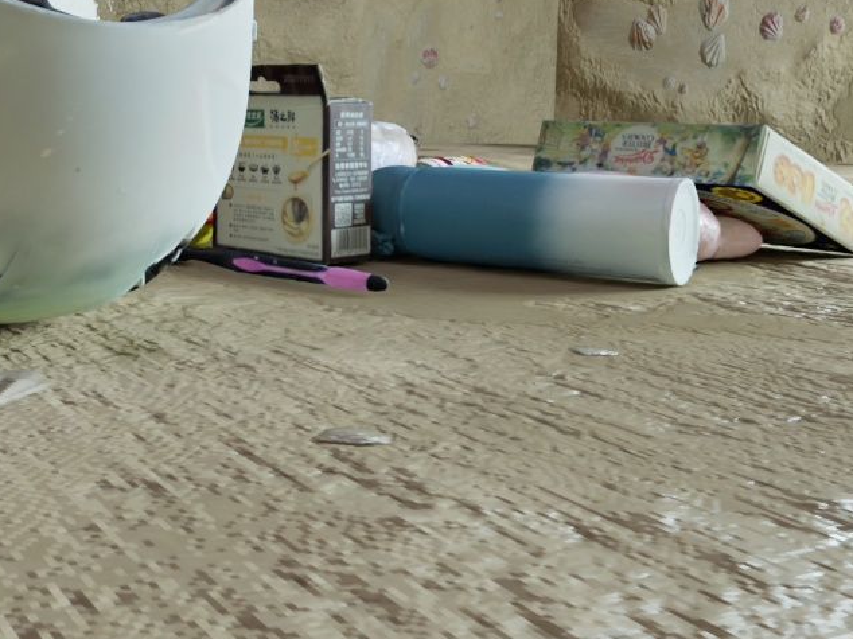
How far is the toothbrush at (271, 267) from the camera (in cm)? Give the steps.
Edge pixels: (181, 253), (388, 284)
True span across the line of sight ≈ 12.3 cm
Apparent span = √((388 − 181)² + (284 − 253)²) = 209 px
Focal length ≈ 1230 px
Depth = focal length × true span / apparent span = 1230 × 12.3 / 209 = 72.4 cm
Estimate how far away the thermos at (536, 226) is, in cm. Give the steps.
Edge pixels: (371, 211), (699, 234)
True span across the line of sight ≈ 20.8 cm
Apparent span = √((699 − 371)² + (234 − 211)²) = 329 px
Depth = focal length × true span / apparent span = 1230 × 20.8 / 329 = 77.8 cm
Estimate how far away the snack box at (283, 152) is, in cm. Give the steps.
Edge pixels: (293, 64), (293, 258)
True span across the line of sight ≈ 12.8 cm
Apparent span = 258 − 64 = 194 px
Depth = focal length × true span / apparent span = 1230 × 12.8 / 194 = 81.2 cm
